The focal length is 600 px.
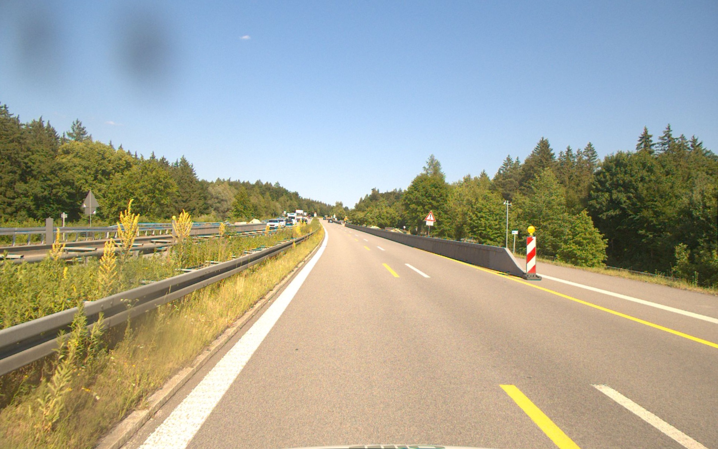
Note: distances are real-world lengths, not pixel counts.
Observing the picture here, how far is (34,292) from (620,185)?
6819cm

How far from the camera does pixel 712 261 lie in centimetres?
1885

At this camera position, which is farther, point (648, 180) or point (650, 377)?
point (648, 180)

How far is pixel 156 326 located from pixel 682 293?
11997 mm

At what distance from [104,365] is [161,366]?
0.54 m

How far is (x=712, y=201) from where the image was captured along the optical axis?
67.7 feet

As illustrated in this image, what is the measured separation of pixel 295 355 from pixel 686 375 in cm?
420

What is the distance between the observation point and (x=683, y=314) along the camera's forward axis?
10630 mm

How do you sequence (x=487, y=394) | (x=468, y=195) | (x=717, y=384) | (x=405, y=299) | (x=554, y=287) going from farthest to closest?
(x=468, y=195)
(x=554, y=287)
(x=405, y=299)
(x=717, y=384)
(x=487, y=394)

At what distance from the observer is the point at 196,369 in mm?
6075

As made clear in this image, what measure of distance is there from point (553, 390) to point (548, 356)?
5.42 ft

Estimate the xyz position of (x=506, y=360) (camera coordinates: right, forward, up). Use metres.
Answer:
(1.63, 6.97, -1.54)

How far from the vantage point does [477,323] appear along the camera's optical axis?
31.0ft

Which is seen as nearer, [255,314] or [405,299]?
[255,314]

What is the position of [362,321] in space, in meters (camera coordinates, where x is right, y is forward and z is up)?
(-0.03, 9.61, -1.52)

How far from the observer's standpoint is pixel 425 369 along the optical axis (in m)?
6.46

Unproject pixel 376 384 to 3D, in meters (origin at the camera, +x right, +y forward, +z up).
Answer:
(0.11, 5.84, -1.51)

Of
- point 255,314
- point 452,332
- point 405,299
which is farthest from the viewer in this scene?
point 405,299

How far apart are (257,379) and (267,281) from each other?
7.48 metres

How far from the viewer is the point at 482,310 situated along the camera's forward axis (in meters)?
10.8

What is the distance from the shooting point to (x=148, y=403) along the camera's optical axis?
4.78 metres

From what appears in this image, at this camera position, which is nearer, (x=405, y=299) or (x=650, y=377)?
(x=650, y=377)

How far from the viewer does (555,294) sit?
1345 centimetres
